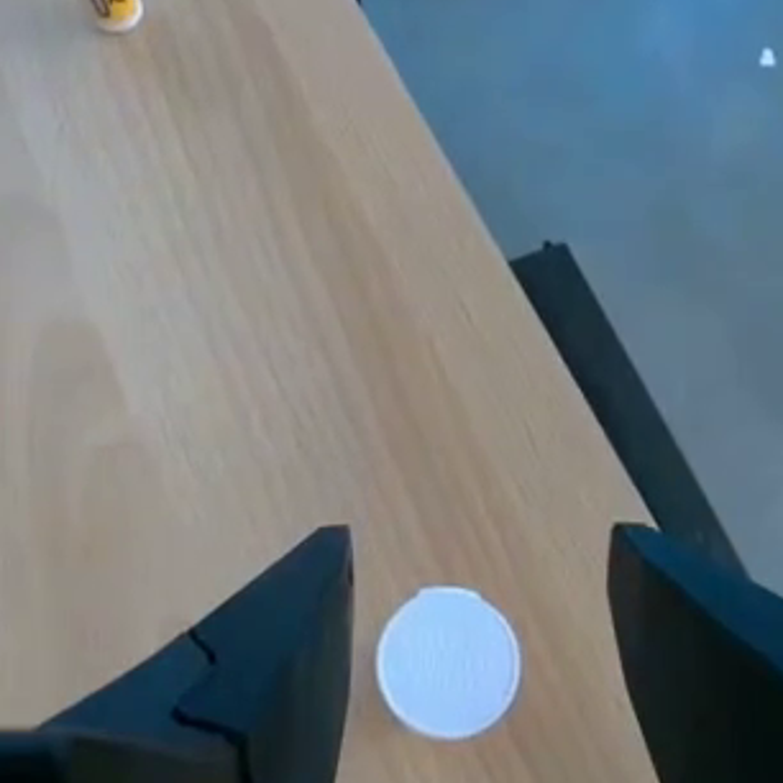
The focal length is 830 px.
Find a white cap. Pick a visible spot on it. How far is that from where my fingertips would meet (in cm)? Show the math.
Where the fingertips would meet: pixel (498, 559), depth ≈ 10.9 cm
White cap: pixel (446, 646), depth ≈ 14.9 cm
Ahead = object depth - fingertip depth = 14.9 - 10.9 = 4.0 cm
Right of the fingertips ≈ -0.5 cm
Down from the fingertips ≈ 2.3 cm
Straight-line distance = sqrt(ahead^2 + right^2 + down^2) = sqrt(4.0^2 + (-0.5)^2 + 2.3^2) = 4.6 cm
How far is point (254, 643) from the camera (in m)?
0.07
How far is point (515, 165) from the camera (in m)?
1.41
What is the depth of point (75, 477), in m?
0.22
